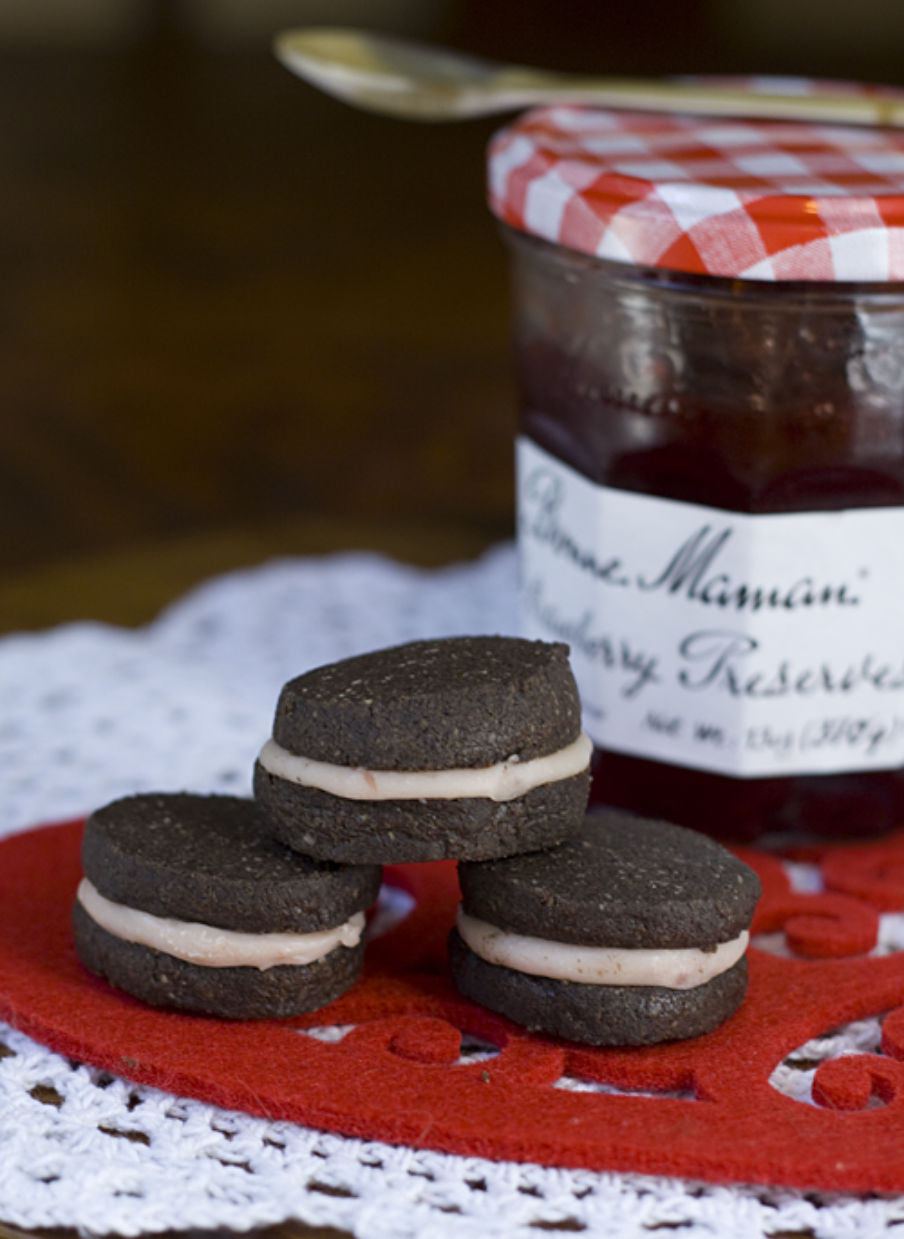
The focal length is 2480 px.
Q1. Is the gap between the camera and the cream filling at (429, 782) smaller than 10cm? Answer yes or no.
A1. No.

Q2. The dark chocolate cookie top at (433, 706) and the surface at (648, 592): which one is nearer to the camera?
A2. dark chocolate cookie top at (433, 706)

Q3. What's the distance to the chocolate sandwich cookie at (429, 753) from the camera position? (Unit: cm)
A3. 31.5

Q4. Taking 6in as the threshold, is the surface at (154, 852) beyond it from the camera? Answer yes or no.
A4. Yes.

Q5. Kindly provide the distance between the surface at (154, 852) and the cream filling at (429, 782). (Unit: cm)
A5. 3.8

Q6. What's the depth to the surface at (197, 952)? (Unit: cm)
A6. 31.7

